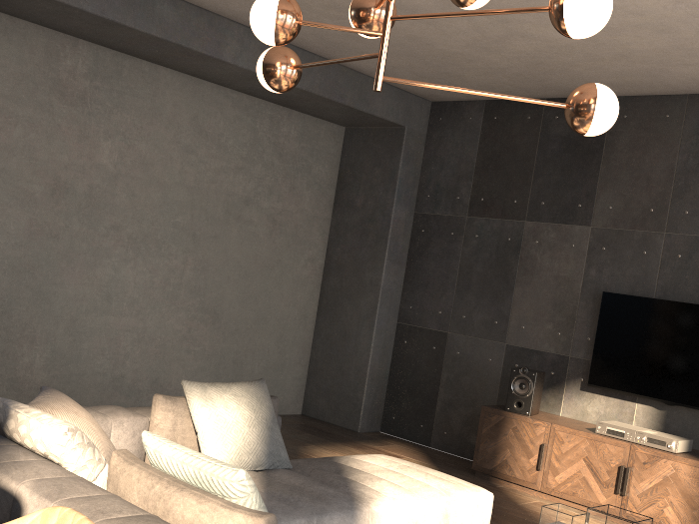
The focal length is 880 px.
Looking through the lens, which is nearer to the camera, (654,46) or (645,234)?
(654,46)

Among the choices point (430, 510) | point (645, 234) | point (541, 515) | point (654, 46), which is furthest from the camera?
point (645, 234)

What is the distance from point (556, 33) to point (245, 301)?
3.52 meters

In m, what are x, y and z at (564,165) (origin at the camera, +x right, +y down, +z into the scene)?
(1.71, -0.77, 7.12)

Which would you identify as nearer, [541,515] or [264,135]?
[541,515]

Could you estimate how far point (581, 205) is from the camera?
22.9 feet

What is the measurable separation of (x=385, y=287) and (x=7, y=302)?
3269 millimetres

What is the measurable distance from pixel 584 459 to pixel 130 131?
13.4 ft

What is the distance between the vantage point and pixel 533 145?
289 inches

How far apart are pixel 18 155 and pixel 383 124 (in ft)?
10.6

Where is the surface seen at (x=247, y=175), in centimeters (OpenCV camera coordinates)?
(-88, -74, 755)

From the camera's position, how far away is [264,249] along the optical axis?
778cm

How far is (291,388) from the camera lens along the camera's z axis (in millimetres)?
8201

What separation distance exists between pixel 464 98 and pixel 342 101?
1191 mm

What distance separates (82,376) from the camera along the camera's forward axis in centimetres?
657

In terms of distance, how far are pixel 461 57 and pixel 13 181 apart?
10.7ft

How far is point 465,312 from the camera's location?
24.9 feet

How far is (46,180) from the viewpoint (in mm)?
6205

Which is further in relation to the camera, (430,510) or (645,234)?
(645,234)

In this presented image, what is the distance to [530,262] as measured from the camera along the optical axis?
7.22 m

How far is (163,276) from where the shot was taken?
7018mm

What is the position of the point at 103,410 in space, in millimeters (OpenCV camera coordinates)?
(-1148, 694, 4057)

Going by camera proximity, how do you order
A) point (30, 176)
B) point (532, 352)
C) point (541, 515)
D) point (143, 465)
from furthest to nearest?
point (532, 352)
point (30, 176)
point (541, 515)
point (143, 465)
